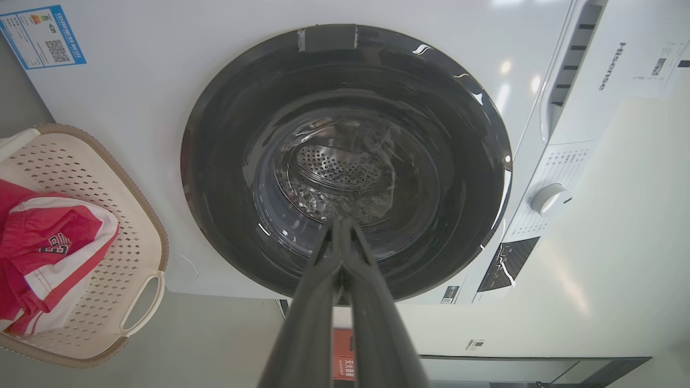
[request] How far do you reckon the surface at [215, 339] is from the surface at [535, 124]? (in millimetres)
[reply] 1092 millimetres
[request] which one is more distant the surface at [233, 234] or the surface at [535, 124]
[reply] the surface at [233, 234]
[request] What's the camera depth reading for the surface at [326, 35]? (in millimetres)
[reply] 295 millimetres
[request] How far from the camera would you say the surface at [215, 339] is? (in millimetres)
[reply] 927 millimetres
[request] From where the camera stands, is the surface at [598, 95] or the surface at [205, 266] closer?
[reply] the surface at [598, 95]
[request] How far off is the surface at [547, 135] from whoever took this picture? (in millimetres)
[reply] 379 millimetres
